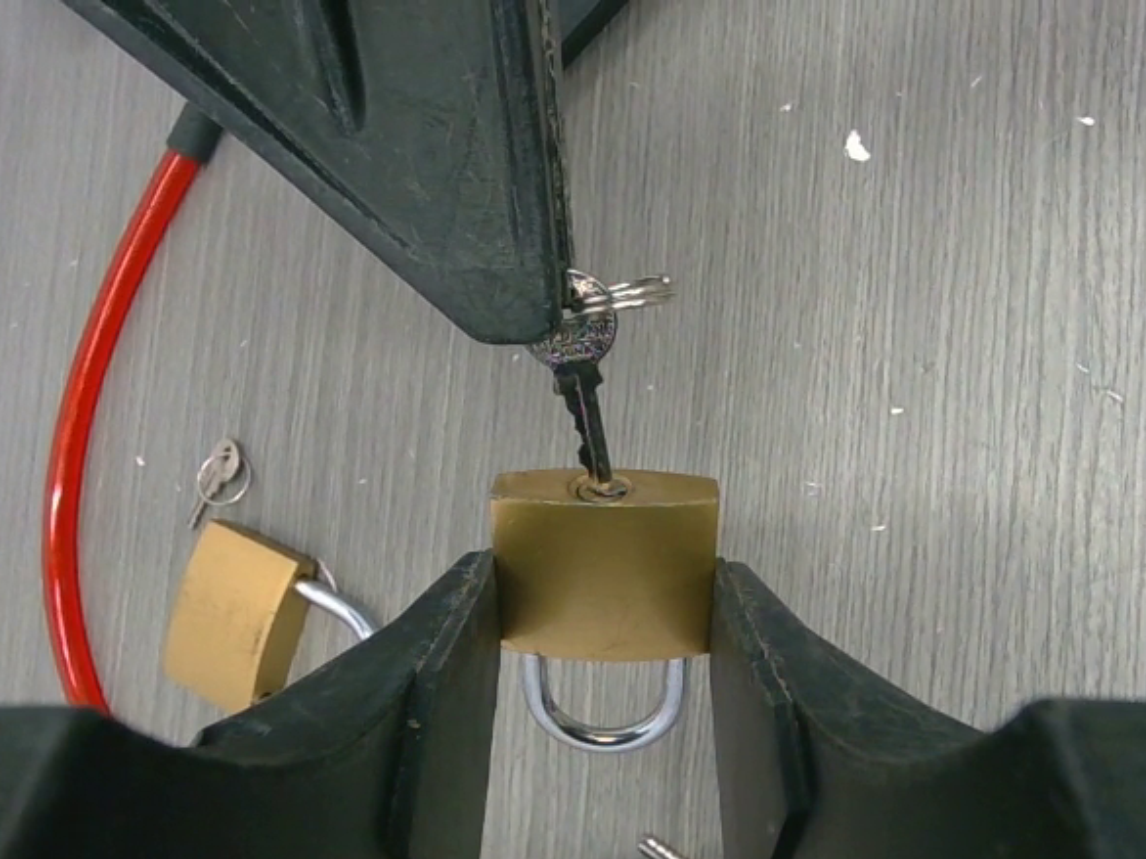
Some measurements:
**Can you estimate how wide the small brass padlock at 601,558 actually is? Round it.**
4 cm.

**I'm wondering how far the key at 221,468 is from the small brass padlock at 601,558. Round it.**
27 cm.

